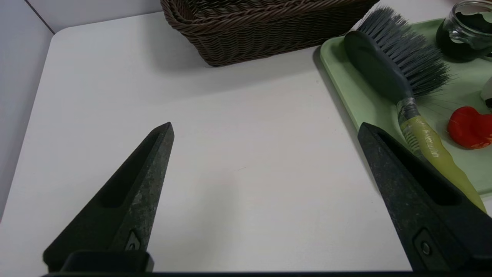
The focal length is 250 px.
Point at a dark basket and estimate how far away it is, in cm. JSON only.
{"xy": [240, 31], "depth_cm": 30.2}
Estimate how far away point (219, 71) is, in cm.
37.3
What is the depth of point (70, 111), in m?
0.352
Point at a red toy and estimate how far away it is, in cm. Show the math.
Location: (470, 124)
Opposite edges: (469, 106), (469, 148)
Size in the image = 148 - 106 = 42 px
True size ~ 4.9 cm
Distance from the camera = focal length * true size / size in the image = 250 * 4.9 / 42 = 29.2 cm
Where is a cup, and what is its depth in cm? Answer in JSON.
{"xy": [463, 35], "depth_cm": 32.8}
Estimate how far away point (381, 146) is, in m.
0.098
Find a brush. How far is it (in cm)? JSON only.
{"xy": [397, 60], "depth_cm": 30.4}
